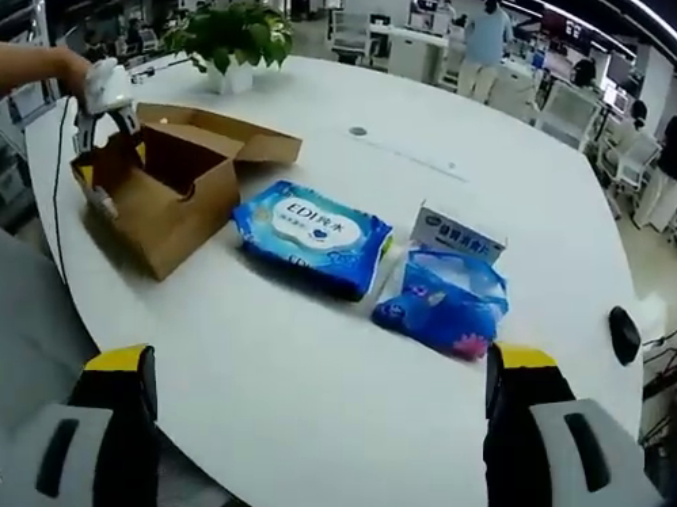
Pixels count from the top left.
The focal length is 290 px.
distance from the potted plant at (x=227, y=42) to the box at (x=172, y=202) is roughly 58.1 cm
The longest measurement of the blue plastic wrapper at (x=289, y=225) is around 17.6 cm.
